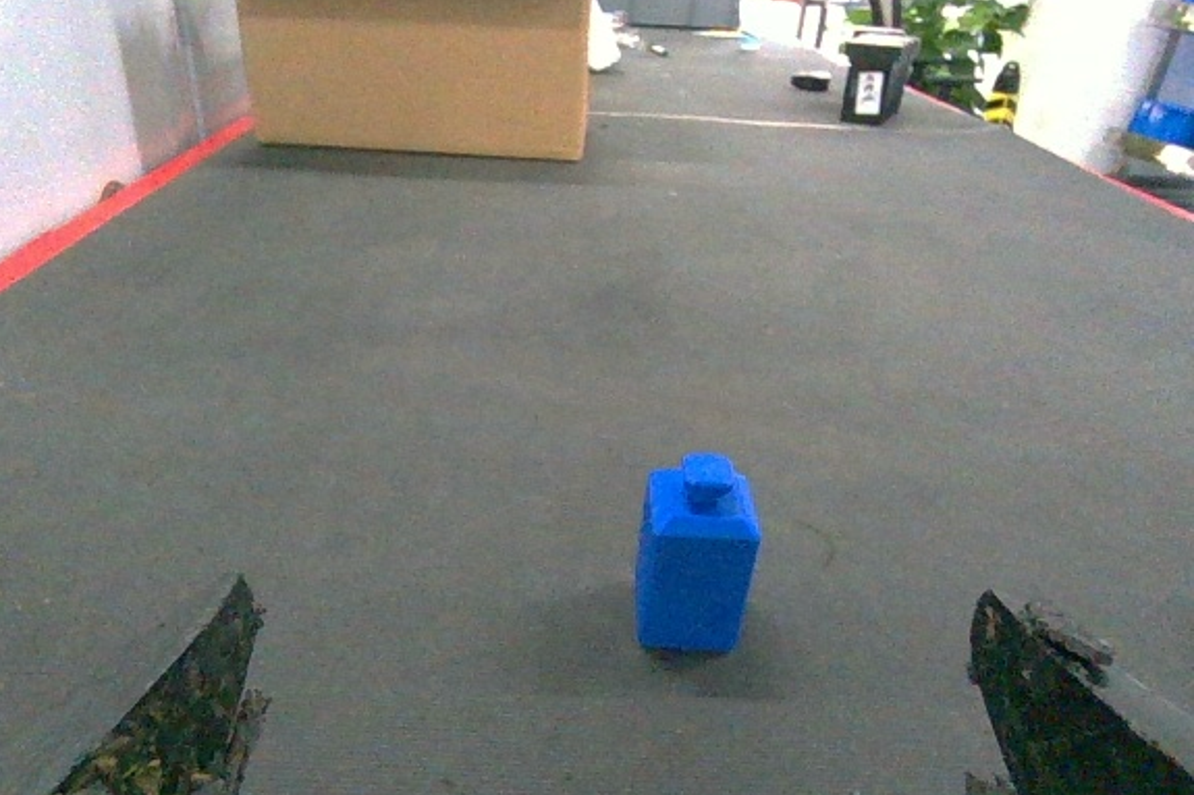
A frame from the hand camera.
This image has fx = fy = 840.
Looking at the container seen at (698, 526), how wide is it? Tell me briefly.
Maybe 4.8 cm.
